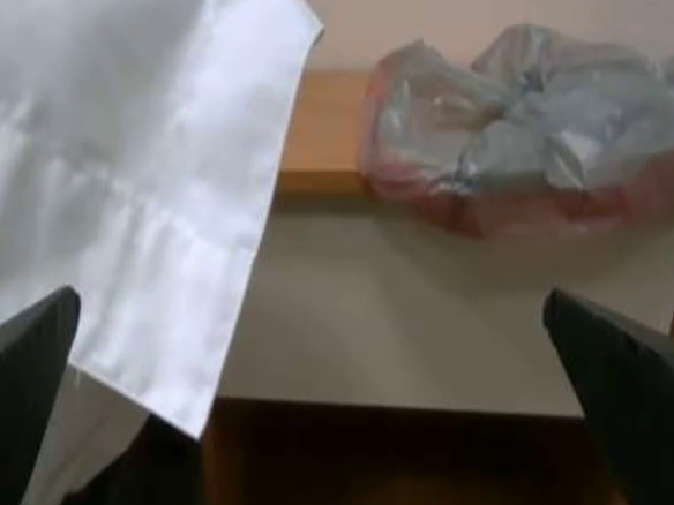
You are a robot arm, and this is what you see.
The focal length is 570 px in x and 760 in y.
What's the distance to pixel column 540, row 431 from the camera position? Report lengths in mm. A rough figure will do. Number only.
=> 752
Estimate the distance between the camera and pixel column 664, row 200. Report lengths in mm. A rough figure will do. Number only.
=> 397
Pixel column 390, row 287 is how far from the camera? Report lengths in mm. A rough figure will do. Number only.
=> 456
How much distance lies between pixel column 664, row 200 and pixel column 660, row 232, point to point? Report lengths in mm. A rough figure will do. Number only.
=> 50
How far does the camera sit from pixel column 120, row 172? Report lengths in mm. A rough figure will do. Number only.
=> 178
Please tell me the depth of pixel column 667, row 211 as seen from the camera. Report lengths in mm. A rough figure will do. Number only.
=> 435
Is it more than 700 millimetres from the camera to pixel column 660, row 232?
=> No
